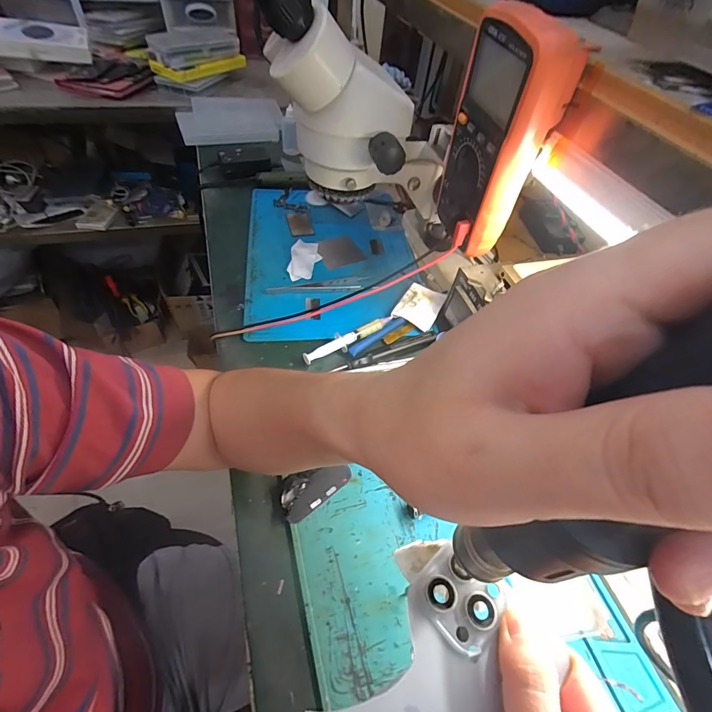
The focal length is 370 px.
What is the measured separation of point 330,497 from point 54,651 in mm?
206

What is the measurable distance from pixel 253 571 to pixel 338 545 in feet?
0.237

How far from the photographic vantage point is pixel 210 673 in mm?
430

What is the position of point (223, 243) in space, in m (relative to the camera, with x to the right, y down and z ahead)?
(-0.201, -0.170, 0.565)

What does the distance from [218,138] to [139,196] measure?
0.341m

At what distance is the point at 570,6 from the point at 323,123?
239mm

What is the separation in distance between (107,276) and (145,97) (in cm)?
72.6

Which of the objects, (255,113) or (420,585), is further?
(255,113)

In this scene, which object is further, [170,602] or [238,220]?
[238,220]

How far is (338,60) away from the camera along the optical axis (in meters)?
0.335

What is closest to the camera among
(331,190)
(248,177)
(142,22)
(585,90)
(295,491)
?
(585,90)

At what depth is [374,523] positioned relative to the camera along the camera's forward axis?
13.33 inches

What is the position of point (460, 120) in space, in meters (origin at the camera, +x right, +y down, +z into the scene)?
(0.092, -0.208, 0.329)

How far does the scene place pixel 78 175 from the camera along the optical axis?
1011mm

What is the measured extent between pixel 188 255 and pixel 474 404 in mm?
1423

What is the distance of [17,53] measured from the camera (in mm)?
736

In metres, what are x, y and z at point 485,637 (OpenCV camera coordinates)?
(0.063, 0.137, 0.181)

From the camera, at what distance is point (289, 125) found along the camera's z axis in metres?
0.720

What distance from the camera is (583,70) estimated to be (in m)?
0.258

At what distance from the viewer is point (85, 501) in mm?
543

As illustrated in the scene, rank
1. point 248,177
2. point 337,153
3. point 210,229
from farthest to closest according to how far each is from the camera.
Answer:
point 248,177
point 210,229
point 337,153

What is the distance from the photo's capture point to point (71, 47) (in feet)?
2.497

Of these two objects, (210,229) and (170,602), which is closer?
(170,602)
